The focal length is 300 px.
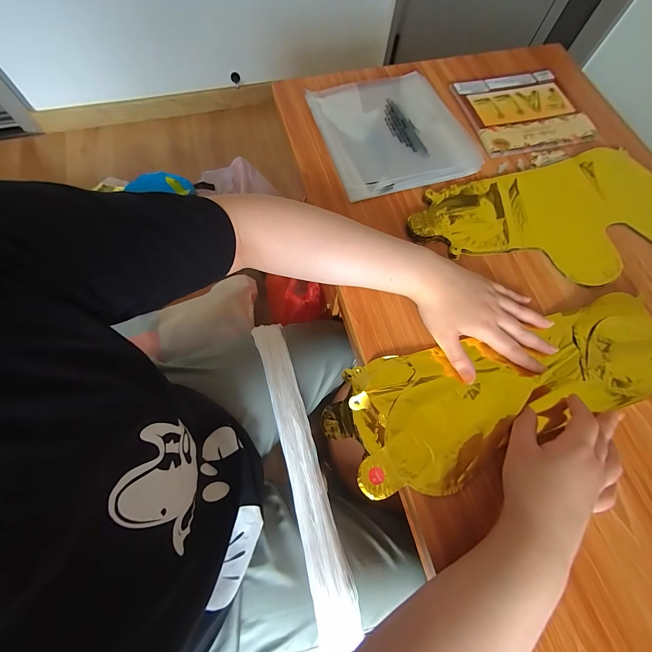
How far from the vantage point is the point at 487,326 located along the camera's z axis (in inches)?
12.98

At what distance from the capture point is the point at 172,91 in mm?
1414

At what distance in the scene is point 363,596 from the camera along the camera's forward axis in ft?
1.439

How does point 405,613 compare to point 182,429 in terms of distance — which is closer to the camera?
point 405,613

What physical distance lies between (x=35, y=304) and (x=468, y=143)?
0.540 m

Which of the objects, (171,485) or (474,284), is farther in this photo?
(474,284)

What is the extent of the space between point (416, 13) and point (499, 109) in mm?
1221

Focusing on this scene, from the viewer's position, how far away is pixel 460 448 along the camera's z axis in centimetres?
30.8

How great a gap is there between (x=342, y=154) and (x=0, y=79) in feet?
5.632

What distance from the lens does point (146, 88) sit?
138.2cm

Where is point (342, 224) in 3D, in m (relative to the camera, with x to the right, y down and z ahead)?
(0.018, -0.112, 0.327)

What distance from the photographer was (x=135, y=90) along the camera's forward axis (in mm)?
1376

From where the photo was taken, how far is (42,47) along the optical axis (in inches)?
44.72

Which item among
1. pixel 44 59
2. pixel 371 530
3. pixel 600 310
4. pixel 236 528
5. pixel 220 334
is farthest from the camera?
pixel 44 59

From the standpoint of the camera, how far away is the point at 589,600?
273 mm

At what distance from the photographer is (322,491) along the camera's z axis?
1.569ft

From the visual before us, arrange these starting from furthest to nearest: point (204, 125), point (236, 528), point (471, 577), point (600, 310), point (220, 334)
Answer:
1. point (204, 125)
2. point (220, 334)
3. point (236, 528)
4. point (600, 310)
5. point (471, 577)

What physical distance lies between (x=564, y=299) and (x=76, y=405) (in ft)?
1.689

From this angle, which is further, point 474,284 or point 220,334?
point 220,334

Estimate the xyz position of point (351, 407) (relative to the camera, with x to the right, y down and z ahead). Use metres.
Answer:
(0.028, 0.089, 0.324)

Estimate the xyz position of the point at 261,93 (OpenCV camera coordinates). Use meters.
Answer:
(-0.323, -1.173, 1.500)

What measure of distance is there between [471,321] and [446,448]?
0.137 metres

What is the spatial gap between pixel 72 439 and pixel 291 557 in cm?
36.0
